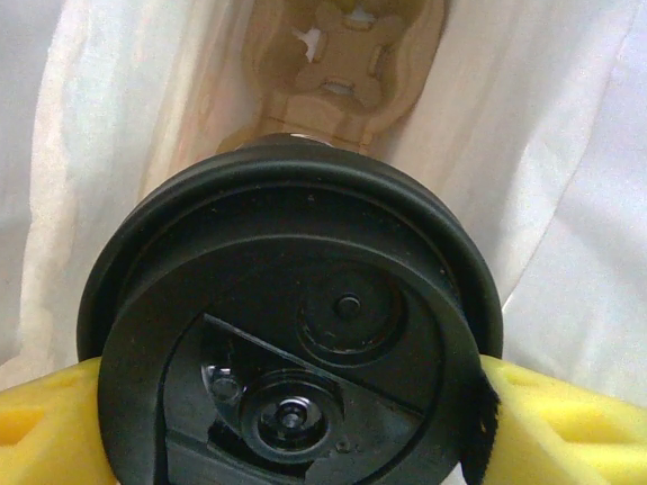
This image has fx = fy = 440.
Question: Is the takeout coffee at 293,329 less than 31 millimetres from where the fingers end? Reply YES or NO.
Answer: YES.

